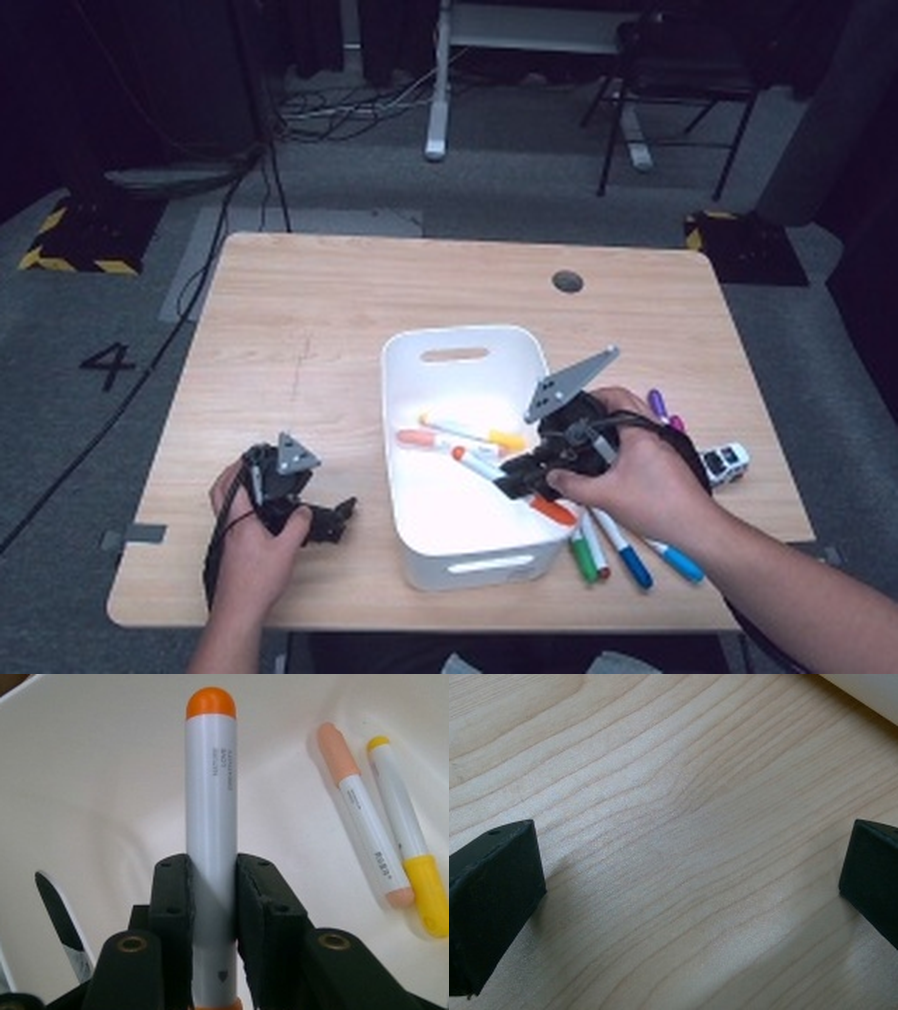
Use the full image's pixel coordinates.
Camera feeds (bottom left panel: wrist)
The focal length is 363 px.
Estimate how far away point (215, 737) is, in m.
0.088
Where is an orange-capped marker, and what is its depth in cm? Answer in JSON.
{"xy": [212, 826], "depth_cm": 8.8}
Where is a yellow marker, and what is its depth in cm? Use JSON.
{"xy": [409, 847], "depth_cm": 22.3}
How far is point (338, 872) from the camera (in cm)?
23.6
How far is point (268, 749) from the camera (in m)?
0.259
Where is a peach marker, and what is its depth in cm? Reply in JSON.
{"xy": [363, 816], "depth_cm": 23.5}
